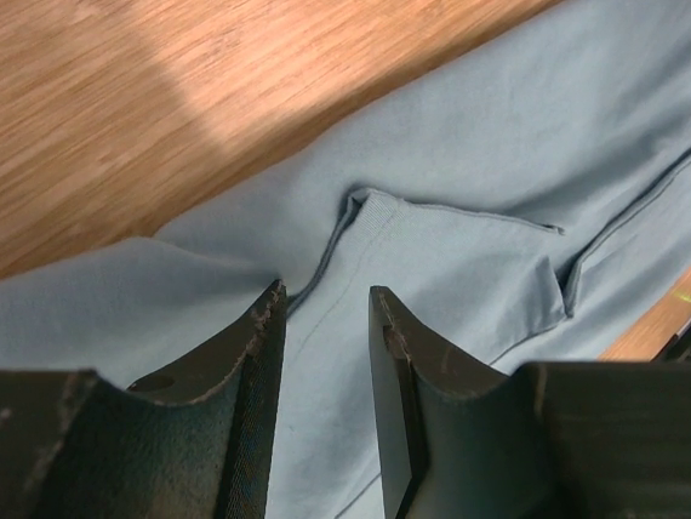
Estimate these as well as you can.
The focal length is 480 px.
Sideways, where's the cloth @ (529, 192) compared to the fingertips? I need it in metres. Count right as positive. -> 0.096
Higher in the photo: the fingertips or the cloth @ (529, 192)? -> the cloth @ (529, 192)
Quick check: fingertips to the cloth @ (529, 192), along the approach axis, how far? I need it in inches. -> 3.1
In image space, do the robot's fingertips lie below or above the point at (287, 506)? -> above
